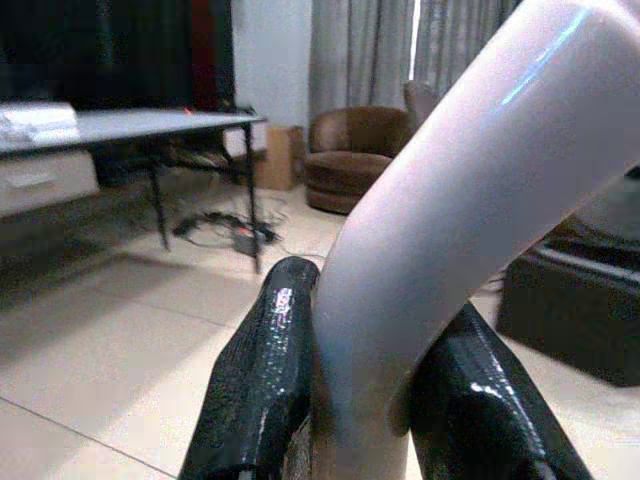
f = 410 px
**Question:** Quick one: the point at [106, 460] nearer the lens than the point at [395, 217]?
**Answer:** No.

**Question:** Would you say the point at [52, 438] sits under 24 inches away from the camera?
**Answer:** No.

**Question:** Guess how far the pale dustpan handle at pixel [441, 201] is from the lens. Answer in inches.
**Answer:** 2.3

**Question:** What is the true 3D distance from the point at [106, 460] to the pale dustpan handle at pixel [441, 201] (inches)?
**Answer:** 41.7

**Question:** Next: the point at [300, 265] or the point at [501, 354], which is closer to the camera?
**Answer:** point at [501, 354]

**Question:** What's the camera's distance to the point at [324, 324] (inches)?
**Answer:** 2.7

